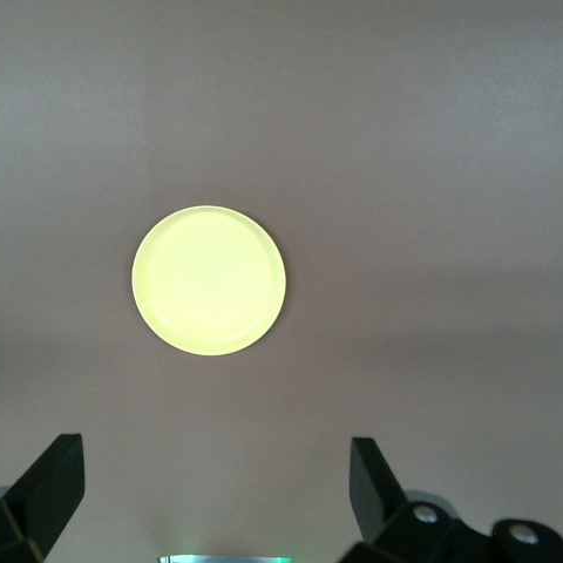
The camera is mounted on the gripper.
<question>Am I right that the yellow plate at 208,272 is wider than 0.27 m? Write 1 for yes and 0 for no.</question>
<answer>0</answer>
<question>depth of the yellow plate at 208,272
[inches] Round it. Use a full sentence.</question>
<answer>The distance between the lens and the yellow plate at 208,272 is 22 in.</answer>
